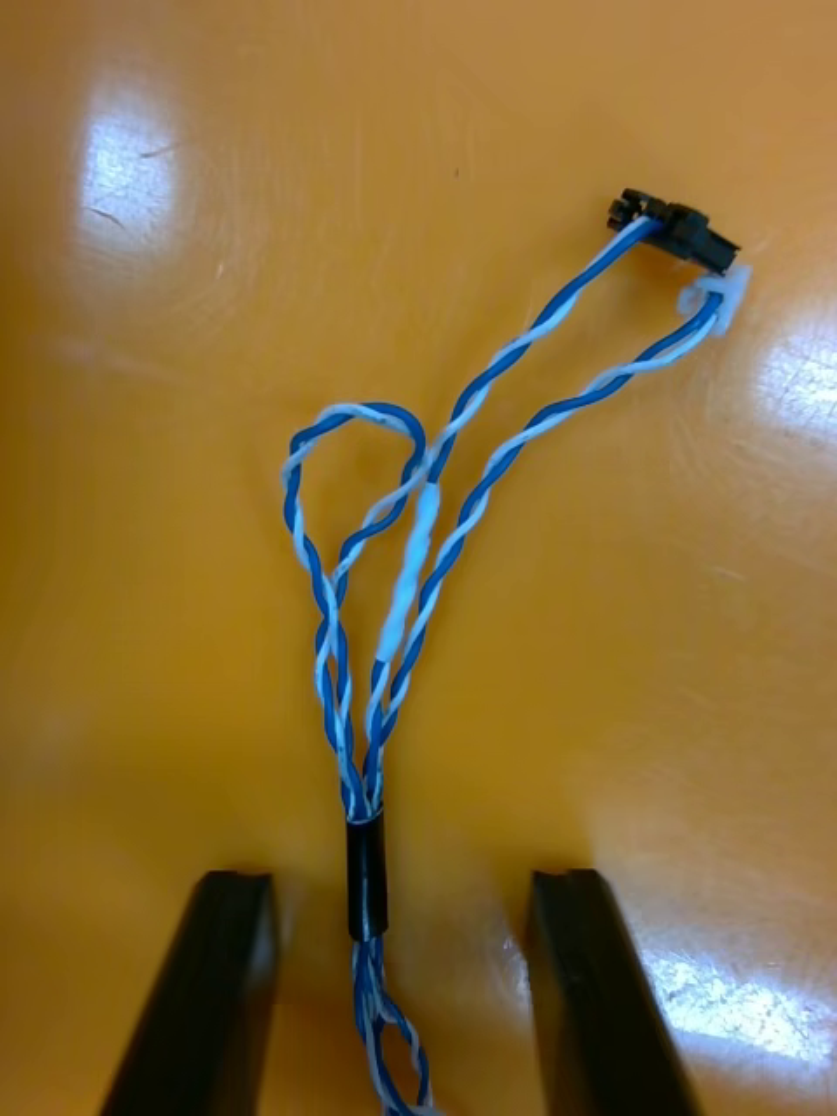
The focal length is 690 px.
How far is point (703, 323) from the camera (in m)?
0.074
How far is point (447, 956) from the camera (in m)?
0.104
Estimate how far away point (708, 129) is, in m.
0.077
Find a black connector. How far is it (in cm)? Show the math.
Location: (670, 224)
Edges: (612, 202), (734, 255)
Apparent size = √((734 − 612)² + (255 − 202)²) = 133 px
Real size ≈ 1.4 cm
Depth = focal length × real size / apparent size = 690 × 1.4 / 133 = 7.3 cm
